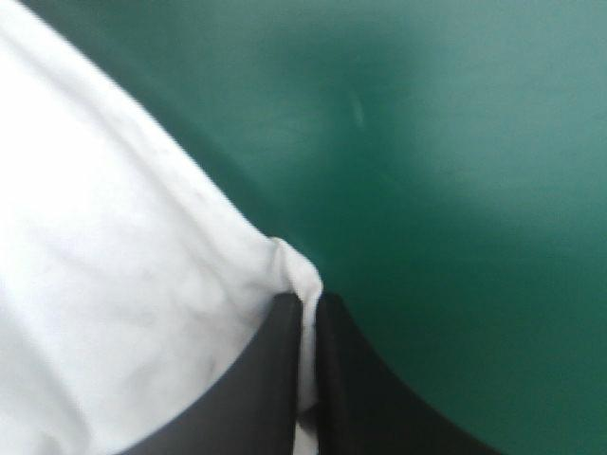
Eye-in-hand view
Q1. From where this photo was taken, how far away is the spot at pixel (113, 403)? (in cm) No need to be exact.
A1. Its depth is about 13 cm.

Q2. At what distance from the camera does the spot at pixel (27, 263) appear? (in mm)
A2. Looks like 118 mm.

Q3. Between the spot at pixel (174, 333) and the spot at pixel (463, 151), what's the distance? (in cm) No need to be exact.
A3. ~8 cm

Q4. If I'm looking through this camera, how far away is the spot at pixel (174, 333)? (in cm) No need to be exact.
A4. I'd estimate 12 cm.

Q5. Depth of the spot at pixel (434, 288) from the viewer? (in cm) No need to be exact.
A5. Its depth is about 11 cm.

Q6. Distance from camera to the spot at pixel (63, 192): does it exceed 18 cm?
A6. no

